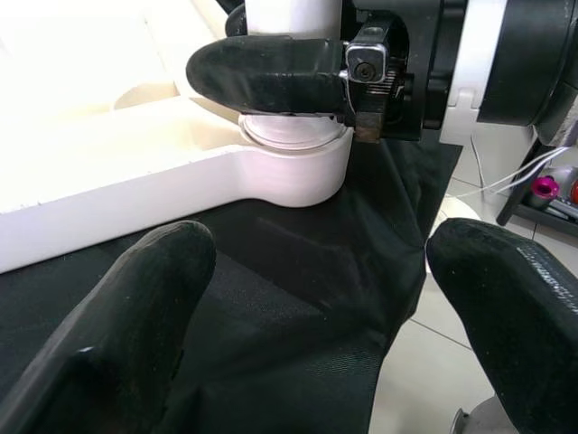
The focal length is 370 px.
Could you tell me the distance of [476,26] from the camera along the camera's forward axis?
0.101 m

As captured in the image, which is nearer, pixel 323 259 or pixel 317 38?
pixel 317 38

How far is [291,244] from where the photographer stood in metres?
0.166

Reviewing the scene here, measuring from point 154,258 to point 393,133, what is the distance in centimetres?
9.4

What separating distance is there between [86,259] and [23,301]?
2.7 cm

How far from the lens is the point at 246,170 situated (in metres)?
0.167

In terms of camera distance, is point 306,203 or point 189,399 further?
point 306,203

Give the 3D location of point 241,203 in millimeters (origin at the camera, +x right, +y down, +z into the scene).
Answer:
(-26, -7, 183)

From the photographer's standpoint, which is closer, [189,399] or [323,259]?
[189,399]

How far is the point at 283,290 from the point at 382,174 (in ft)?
0.301

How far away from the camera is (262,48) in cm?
11.4

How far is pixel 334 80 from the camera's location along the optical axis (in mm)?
108

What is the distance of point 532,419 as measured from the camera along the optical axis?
0.063 m

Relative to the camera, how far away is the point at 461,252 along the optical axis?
0.279ft

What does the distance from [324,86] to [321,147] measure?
0.049 meters

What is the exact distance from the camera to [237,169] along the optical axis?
16.6cm

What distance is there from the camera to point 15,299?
146mm

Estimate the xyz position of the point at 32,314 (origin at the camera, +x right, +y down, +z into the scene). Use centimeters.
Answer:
(-10.2, 3.7, 14.1)

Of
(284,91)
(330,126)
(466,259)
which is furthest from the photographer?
(330,126)

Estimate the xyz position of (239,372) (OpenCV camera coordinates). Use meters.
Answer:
(-0.019, 0.054, 0.128)

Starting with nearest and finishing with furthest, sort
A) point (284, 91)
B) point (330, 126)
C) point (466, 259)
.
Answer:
point (466, 259) < point (284, 91) < point (330, 126)

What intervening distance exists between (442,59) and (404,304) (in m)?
0.100

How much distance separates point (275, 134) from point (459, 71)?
2.82 inches
